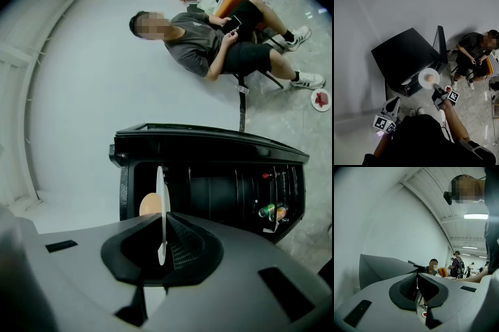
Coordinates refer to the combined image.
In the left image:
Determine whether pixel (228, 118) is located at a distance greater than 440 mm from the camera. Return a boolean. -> True
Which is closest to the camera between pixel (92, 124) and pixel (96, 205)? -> Pixel (92, 124).
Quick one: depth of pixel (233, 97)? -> Approx. 746 mm.
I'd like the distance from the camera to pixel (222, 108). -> Approx. 777 mm.
